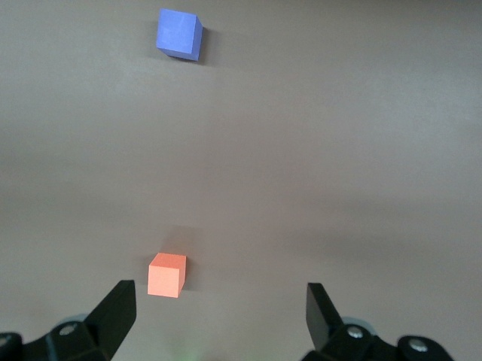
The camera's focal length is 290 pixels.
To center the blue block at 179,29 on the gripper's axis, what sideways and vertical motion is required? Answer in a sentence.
Go 0.088 meters to the left and 0.269 meters up.
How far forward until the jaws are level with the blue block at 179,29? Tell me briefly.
Approximately 0.338 meters.
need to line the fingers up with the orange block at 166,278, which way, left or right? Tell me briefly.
Easy: left.
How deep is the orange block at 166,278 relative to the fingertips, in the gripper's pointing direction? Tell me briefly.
Estimated 0.384 meters.
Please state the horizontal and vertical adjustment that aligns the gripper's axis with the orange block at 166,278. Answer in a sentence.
To center the orange block at 166,278 on the tool axis, the gripper moves 0.133 meters to the left and 0.174 meters down.
